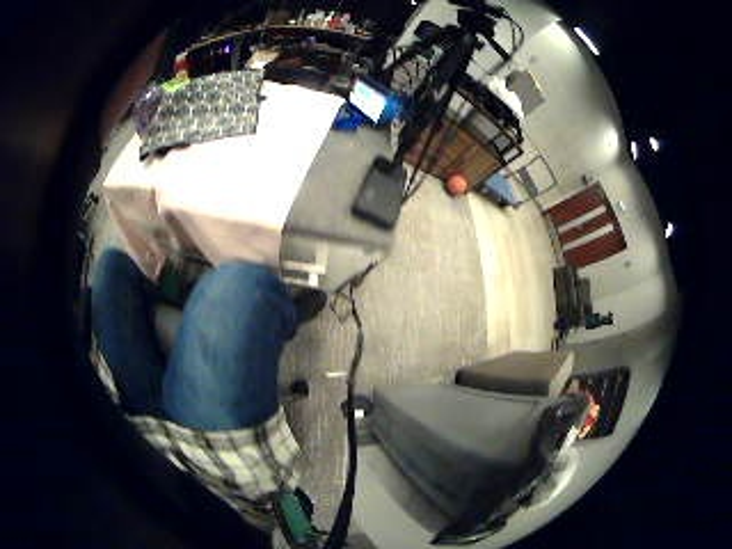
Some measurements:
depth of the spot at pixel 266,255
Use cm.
Maybe 23.9 cm.

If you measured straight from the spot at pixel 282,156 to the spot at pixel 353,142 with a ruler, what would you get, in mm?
My estimate is 151 mm.

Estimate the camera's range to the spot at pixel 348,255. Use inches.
The camera is 10.7 in from the spot at pixel 348,255.

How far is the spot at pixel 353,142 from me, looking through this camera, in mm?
Maybe 312 mm.

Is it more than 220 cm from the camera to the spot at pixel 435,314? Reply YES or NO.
NO

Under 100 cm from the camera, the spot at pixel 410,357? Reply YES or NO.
YES

